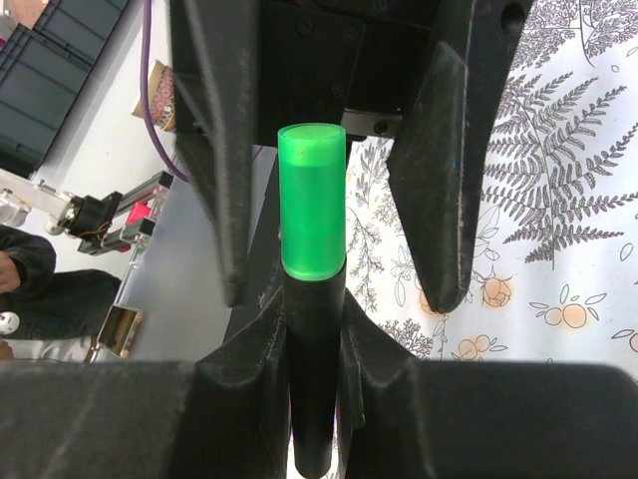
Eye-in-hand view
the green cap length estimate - 35 millimetres.
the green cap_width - 14 millimetres.
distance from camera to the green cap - 78 millimetres.
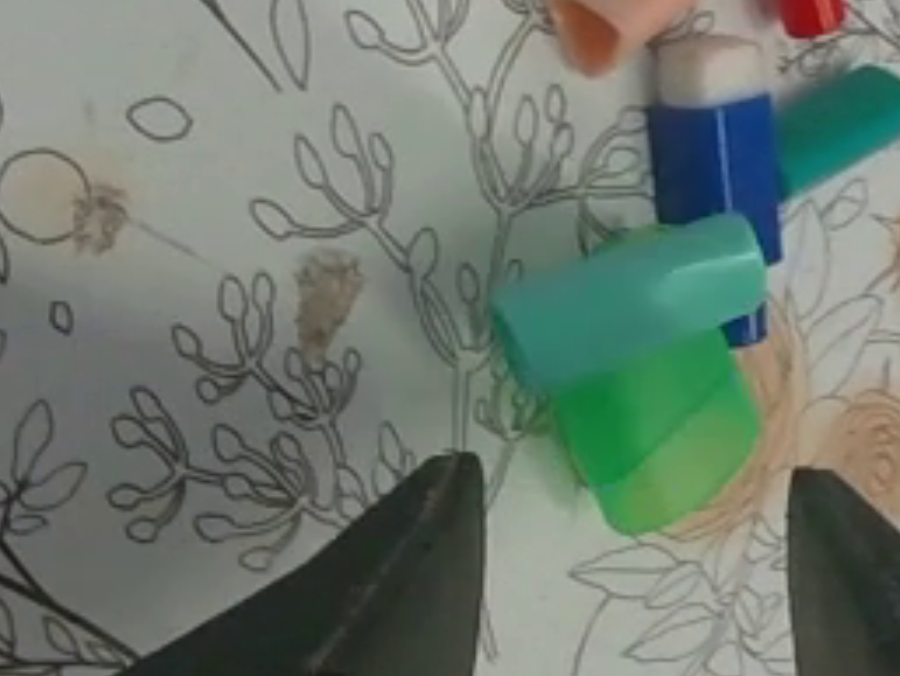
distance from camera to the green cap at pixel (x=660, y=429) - 169 millimetres.
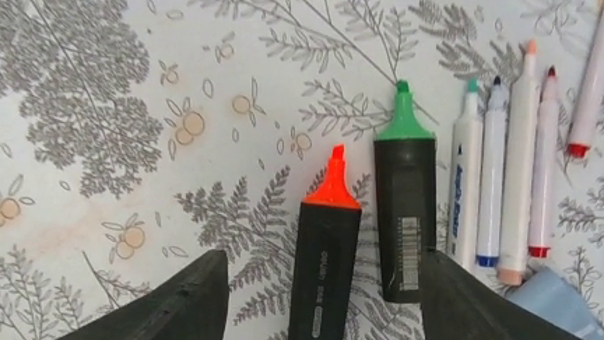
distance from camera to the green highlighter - 240 millimetres.
